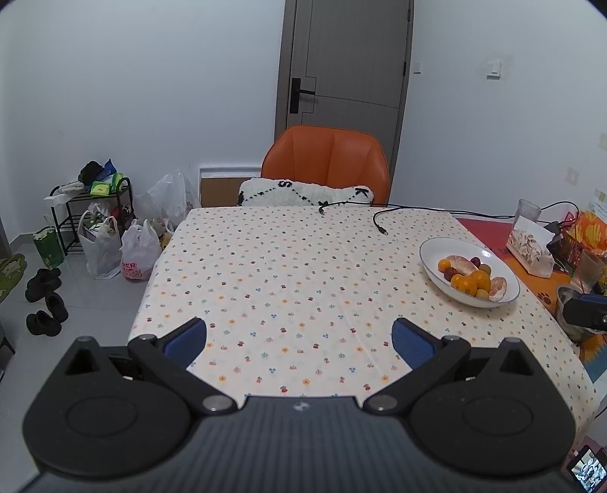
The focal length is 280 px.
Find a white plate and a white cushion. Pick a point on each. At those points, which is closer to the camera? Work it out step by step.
White plate: at (436, 250), depth ≈ 50.7 cm
White cushion: at (304, 193), depth ≈ 98.0 cm
Depths: 50.7 < 98.0
Closer to the camera: white plate
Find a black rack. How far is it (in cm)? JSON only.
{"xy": [91, 197], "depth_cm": 144.2}
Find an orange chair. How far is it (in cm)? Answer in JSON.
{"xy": [326, 163], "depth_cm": 106.2}
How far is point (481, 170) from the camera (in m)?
1.12
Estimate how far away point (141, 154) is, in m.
1.59
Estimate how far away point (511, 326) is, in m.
0.36
